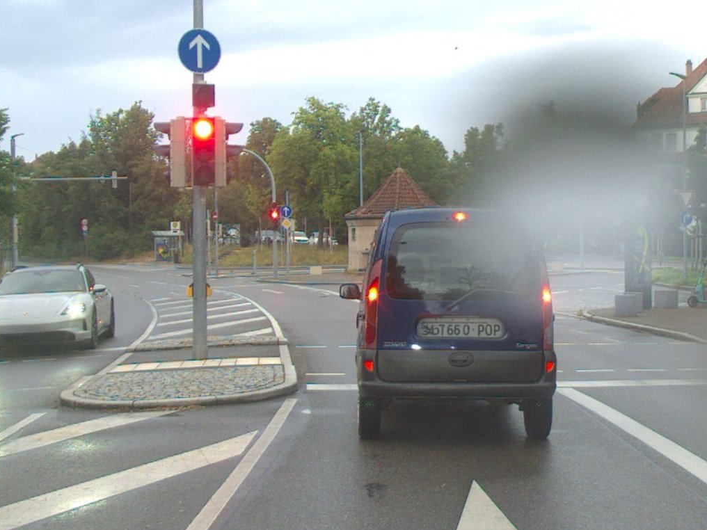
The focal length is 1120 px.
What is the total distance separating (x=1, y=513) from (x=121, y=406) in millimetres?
4333

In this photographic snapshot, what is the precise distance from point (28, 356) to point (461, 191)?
61.9 meters

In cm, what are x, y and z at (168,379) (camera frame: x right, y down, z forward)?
(-207, 123, 1294)

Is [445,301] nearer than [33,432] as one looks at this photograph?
Yes

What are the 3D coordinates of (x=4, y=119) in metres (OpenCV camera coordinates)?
(-12.61, -5.05, 42.17)

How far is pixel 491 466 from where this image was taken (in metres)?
8.01

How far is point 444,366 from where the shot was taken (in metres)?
8.66

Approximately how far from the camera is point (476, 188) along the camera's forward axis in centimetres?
7812

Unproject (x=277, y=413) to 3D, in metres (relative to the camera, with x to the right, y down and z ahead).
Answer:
(-0.70, 1.33, 10.66)

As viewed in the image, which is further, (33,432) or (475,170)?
(475,170)

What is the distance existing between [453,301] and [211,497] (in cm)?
251

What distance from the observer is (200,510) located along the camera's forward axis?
22.4ft

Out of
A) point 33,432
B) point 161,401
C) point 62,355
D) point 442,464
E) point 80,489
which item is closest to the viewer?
point 80,489

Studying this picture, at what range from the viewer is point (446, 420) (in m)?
9.64

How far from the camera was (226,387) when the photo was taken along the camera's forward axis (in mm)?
11931

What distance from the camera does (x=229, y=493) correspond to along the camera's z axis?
7222 millimetres

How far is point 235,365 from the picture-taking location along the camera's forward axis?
14.9m

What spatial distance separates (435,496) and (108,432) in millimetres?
3093

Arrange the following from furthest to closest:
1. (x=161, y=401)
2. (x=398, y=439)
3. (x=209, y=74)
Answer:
(x=209, y=74), (x=161, y=401), (x=398, y=439)

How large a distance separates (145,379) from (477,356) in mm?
5516

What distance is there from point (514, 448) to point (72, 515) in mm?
3414

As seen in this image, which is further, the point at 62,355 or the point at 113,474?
the point at 62,355

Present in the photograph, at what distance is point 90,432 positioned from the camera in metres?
10.1
